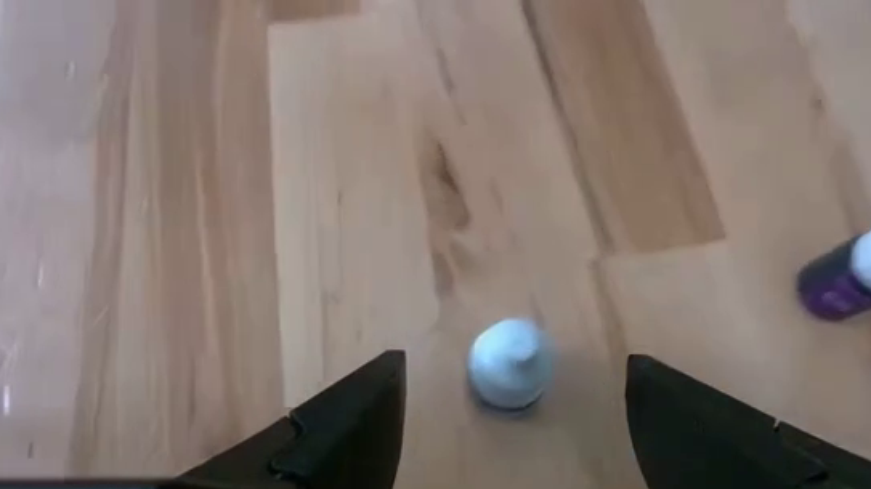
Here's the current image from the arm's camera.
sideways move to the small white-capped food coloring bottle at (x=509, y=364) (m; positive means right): -0.004
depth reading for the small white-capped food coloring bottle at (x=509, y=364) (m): 0.103
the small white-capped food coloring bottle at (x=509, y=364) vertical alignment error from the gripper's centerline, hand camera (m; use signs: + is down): -0.006
